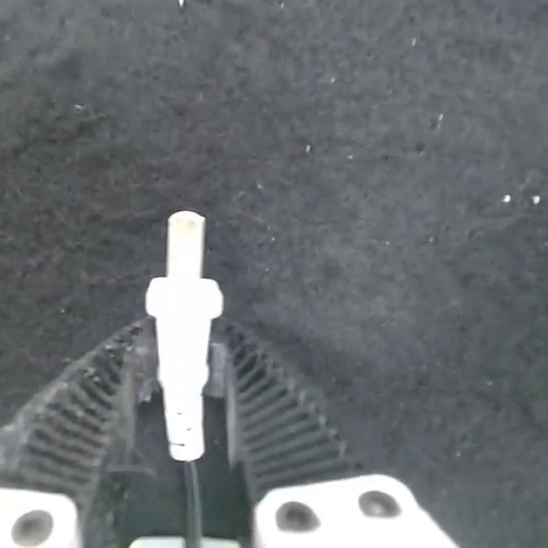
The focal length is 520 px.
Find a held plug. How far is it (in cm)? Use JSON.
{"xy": [182, 331], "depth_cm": 10.4}
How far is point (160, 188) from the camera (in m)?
0.116
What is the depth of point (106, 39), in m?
0.110
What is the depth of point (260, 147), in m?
0.115
